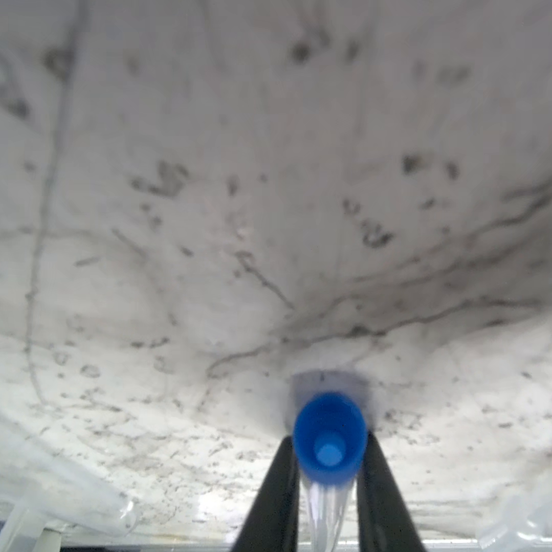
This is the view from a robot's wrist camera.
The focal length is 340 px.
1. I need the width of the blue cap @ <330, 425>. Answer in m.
approximately 0.017 m
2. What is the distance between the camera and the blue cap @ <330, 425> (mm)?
approximately 78 mm
